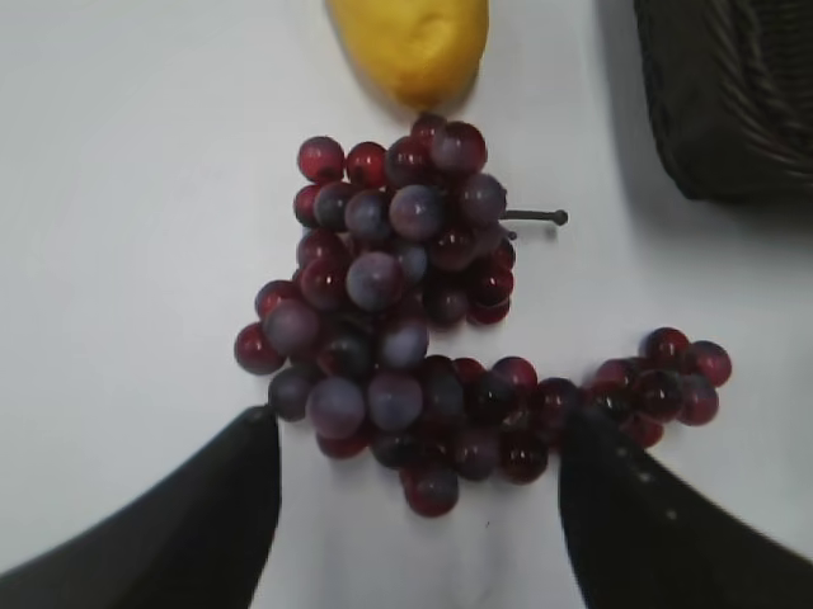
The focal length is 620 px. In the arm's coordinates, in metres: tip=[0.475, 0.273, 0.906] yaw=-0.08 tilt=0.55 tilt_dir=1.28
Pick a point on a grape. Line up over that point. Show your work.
Grape: at (408, 330)
Where the gripper would land: (383, 436)
Offset right in the image ~ 0.006 m
Offset up in the image ~ 0.033 m
Image right, in the arm's axes = (cos(yaw), sin(yaw)) = (cos(-0.08), sin(-0.08)) = (0.997, -0.080)
Image up, in the arm's axes = (-sin(yaw), cos(yaw)) = (0.080, 0.997)
Move = offset right * image right + offset up * image up = 0.006 * (0.997, -0.080) + 0.033 * (0.080, 0.997) = (0.009, 0.032) m
Goal = tip + move = (0.475, 0.273) + (0.009, 0.032) = (0.484, 0.305) m
Distance to move = sqrt(0.009**2 + 0.032**2) = 0.033 m
Lined up before moving (within 0.02 m)? 0.033 >= 0.02, so no
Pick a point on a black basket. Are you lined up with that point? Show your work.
Black basket: at (737, 102)
Where the gripper would land: (383, 436)
Offset right in the image ~ 0.099 m
Offset up in the image ~ 0.099 m
Image right, in the arm's axes = (cos(yaw), sin(yaw)) = (cos(-0.08), sin(-0.08)) = (0.997, -0.080)
Image up, in the arm's axes = (-sin(yaw), cos(yaw)) = (0.080, 0.997)
Move = offset right * image right + offset up * image up = 0.099 * (0.997, -0.080) + 0.099 * (0.080, 0.997) = (0.107, 0.091) m
Goal = tip + move = (0.475, 0.273) + (0.107, 0.091) = (0.582, 0.364) m
Distance to move = sqrt(0.107**2 + 0.091**2) = 0.140 m
Lined up (within 0.02 m)? 0.140 >= 0.02, so no
